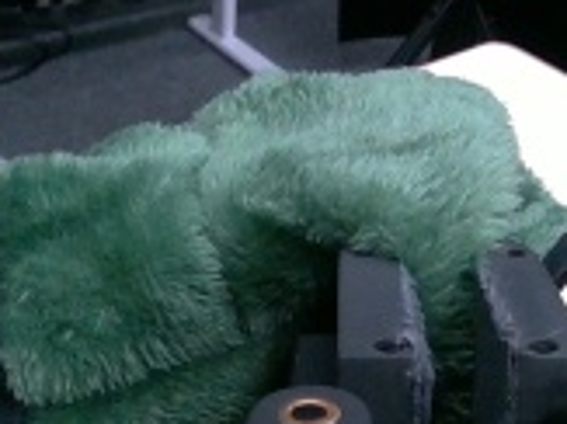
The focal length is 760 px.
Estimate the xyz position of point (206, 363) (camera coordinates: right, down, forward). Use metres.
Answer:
(-0.010, 0.021, 0.105)

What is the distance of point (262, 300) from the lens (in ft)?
0.349

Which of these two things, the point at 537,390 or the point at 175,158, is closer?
the point at 537,390

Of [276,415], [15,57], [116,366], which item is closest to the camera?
[276,415]

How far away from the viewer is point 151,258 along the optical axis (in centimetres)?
10.1

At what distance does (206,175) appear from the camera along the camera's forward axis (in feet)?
0.364

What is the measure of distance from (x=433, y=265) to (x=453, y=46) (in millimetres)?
1819

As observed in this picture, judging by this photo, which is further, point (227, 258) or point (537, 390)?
point (227, 258)

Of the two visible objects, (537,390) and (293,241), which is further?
(293,241)

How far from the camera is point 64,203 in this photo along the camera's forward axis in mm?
106

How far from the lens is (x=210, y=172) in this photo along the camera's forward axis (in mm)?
111

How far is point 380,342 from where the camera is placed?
7.9 centimetres

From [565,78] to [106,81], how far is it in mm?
1392

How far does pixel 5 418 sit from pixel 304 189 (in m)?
0.048

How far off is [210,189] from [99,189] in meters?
0.015

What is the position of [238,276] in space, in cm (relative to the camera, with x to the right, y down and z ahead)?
(-0.6, 0.9, 10.4)

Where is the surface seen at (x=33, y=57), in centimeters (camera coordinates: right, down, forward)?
(-62.4, -38.8, 200.2)

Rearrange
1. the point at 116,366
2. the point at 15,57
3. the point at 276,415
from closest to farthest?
the point at 276,415, the point at 116,366, the point at 15,57

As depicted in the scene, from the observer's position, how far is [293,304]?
10.9 cm

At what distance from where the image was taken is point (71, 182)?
108 millimetres

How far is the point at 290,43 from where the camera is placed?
2185 millimetres

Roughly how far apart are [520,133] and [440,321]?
0.616m
